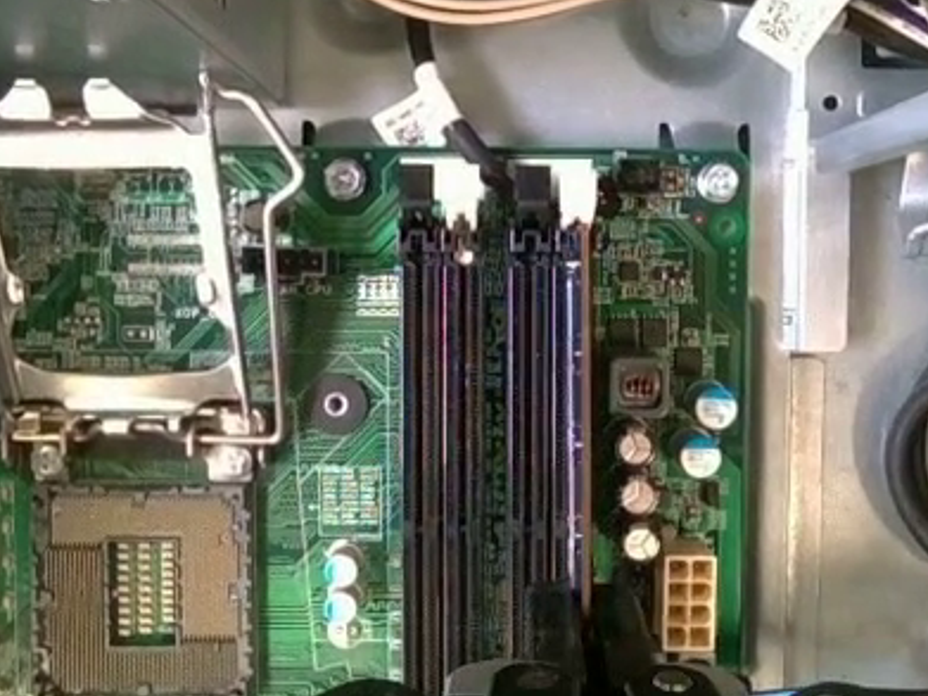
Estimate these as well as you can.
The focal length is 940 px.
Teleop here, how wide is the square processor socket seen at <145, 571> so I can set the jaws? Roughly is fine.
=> Approx. 4cm
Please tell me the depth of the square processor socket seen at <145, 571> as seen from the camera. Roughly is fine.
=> Approx. 18cm
